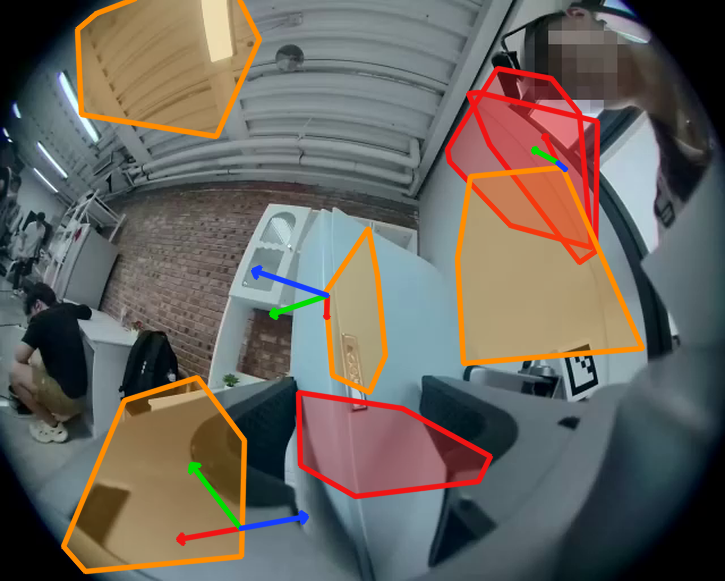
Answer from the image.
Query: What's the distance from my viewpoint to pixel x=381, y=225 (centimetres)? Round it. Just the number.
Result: 108
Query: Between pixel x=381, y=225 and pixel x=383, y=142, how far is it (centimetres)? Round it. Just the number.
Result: 102
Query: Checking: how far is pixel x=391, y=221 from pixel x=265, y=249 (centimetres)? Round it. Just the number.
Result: 111
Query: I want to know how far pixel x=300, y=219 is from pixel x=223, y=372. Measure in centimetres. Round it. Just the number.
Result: 104
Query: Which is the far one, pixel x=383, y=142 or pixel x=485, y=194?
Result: pixel x=383, y=142
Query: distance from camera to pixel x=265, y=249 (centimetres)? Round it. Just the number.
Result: 92
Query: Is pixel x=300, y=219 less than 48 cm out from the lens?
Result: no
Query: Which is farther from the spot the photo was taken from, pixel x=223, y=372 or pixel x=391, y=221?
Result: pixel x=391, y=221
